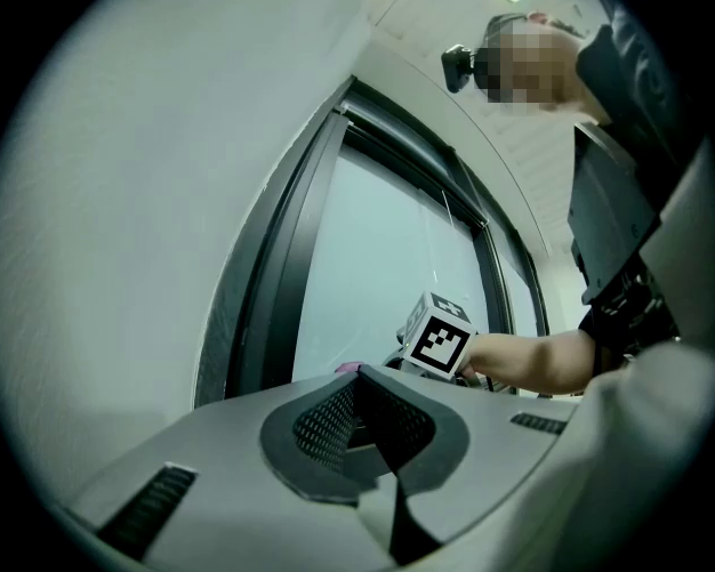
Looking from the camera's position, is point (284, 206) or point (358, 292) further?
point (358, 292)

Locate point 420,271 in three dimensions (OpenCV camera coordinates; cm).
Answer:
(18.1, -4.3, 47.5)

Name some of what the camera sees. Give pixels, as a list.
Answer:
- cloth [347, 367]

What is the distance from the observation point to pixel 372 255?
0.400m

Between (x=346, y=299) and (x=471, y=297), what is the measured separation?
535 millimetres

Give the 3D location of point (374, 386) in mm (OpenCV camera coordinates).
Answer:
(9, 57, 89)

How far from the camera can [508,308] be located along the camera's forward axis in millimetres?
589

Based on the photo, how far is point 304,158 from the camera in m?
0.282

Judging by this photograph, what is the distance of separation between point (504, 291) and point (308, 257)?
31.51 inches

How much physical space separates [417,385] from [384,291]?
0.304 metres

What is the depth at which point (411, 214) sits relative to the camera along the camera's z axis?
1.798ft

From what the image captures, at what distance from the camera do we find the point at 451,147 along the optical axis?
1.157 meters

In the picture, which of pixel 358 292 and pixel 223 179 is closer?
pixel 223 179

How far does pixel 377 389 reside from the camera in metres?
0.085

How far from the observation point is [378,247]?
16.44 inches

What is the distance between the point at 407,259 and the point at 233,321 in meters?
0.418

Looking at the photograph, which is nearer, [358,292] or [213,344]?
[213,344]

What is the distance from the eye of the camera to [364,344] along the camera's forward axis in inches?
12.57
